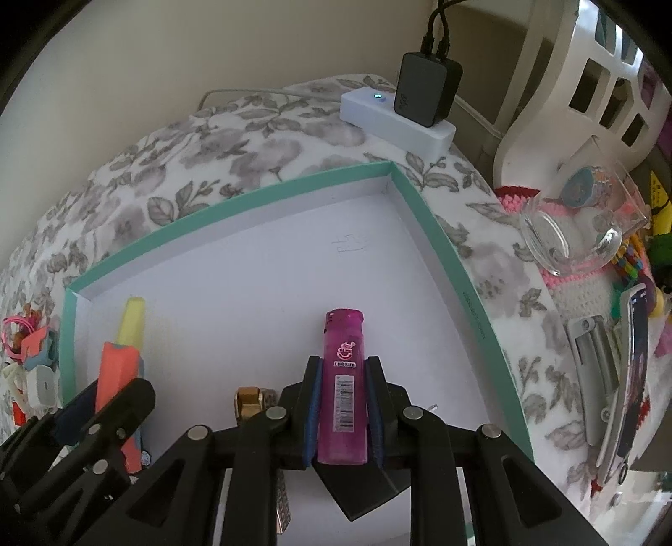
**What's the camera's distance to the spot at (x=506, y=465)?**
53 mm from the camera.

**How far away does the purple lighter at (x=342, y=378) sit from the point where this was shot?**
Estimated at 112 mm.

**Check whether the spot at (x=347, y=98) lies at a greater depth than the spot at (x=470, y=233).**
Yep

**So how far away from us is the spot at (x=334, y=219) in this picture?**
Its depth is about 175 mm.

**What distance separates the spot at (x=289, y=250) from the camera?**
The spot at (x=289, y=250) sits about 166 mm away.

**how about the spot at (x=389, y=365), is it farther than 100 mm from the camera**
Yep

